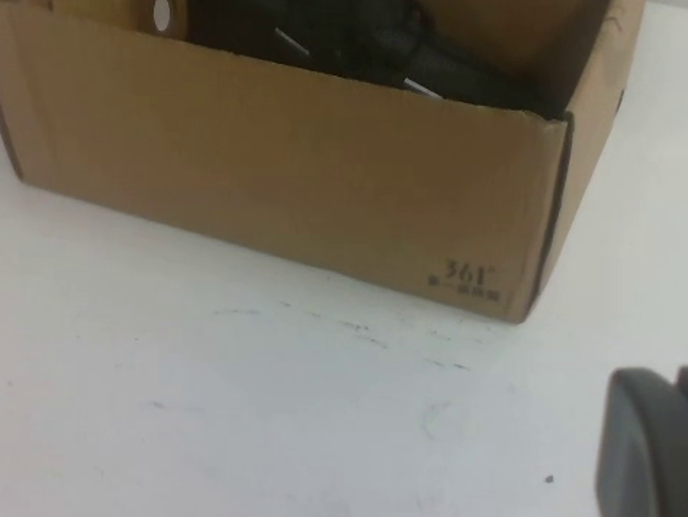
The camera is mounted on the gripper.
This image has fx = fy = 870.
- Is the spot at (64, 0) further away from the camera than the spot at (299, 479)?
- Yes
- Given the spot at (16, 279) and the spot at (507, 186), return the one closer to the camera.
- The spot at (507, 186)
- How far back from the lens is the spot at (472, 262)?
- 42.3 centimeters
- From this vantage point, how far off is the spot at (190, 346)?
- 43.6 centimeters
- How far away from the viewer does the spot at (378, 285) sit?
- 46.5 centimeters
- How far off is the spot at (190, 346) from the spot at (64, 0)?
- 22.6 centimeters
